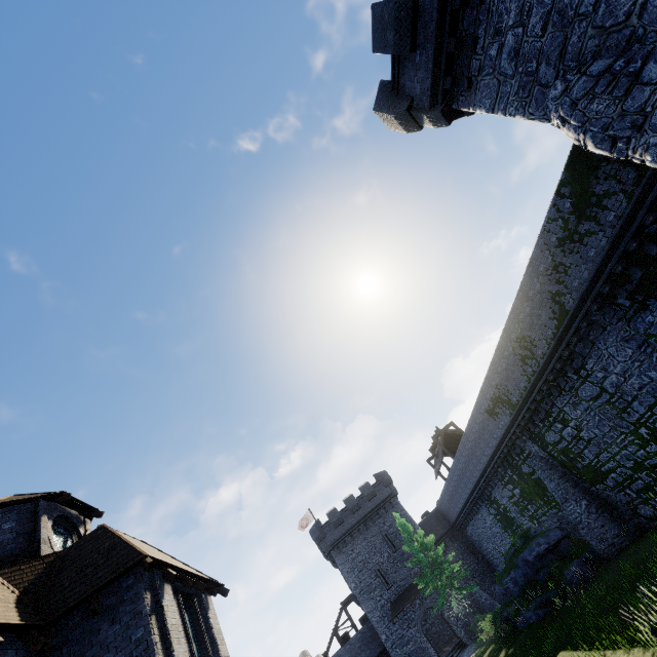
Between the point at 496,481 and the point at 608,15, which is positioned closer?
the point at 608,15

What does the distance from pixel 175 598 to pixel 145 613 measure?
7.48ft

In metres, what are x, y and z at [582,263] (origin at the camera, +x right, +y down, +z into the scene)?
(10.24, -2.63, 13.23)

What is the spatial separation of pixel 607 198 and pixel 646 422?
1030 cm

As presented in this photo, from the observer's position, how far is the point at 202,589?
42.9ft

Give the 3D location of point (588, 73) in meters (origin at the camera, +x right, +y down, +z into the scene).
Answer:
(6.57, -6.44, 8.30)

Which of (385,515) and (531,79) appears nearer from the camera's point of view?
(531,79)

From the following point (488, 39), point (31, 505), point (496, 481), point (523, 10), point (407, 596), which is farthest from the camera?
point (407, 596)

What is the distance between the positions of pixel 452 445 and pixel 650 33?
119ft

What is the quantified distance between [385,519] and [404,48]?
43.1 meters

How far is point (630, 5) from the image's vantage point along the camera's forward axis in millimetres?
7328

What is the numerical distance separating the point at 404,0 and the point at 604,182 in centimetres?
901

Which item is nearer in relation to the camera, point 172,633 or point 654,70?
point 654,70

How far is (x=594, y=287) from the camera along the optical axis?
44.1ft

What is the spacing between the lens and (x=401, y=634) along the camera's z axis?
106 feet

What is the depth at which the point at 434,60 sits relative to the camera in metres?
11.1

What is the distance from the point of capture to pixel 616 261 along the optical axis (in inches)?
484

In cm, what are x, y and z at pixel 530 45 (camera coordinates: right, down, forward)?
(563, -789, 916)

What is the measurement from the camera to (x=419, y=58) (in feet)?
37.8

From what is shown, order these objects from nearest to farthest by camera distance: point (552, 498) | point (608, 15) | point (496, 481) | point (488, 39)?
point (608, 15)
point (488, 39)
point (552, 498)
point (496, 481)

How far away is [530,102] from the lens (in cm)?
980

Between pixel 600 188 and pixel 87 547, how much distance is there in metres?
22.7

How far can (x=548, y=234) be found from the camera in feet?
45.3
